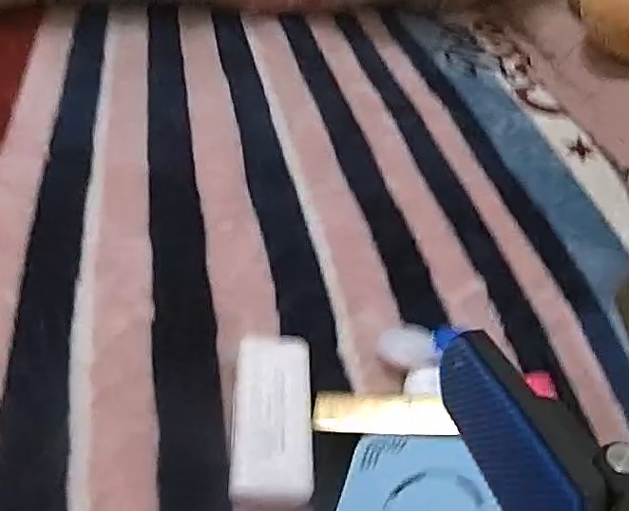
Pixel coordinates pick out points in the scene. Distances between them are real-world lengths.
- Euclidean the spot at x=104, y=480–the spot at x=33, y=400: 5 cm
- Euclidean distance the spot at x=36, y=81 to the spot at x=224, y=134: 16 cm
- distance from camera to the spot at x=548, y=55: 62 cm
- sensor-to-spot at x=33, y=400 distance: 24 cm
